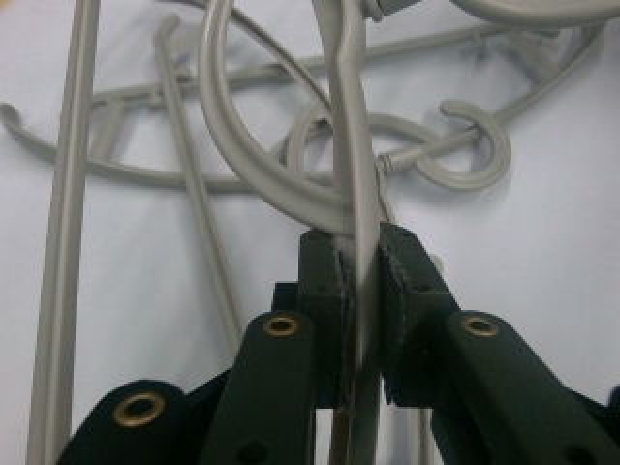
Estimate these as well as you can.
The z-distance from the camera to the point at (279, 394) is 57 millimeters.
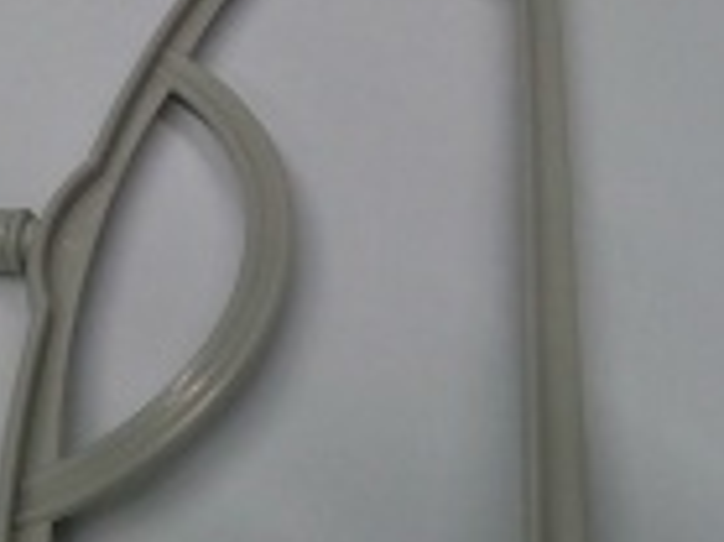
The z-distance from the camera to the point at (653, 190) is 257 millimeters.
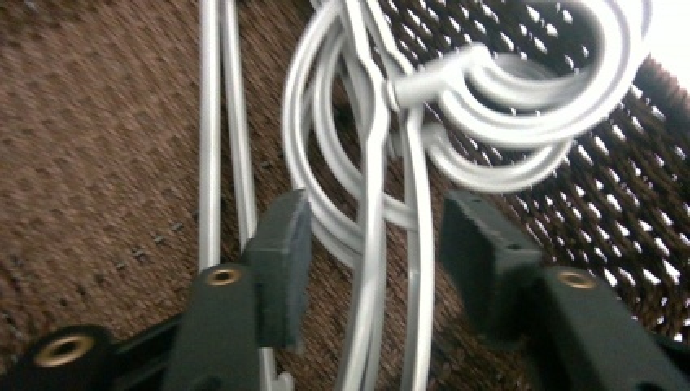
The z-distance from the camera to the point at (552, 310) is 61 millimeters.
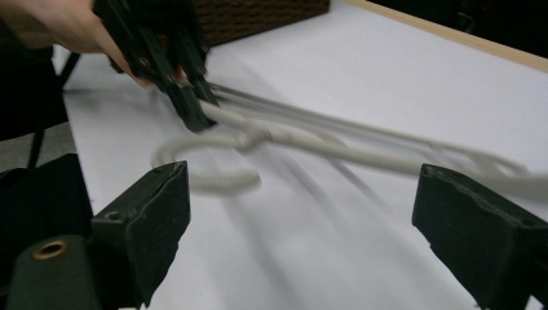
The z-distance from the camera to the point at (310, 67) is 374 millimeters.
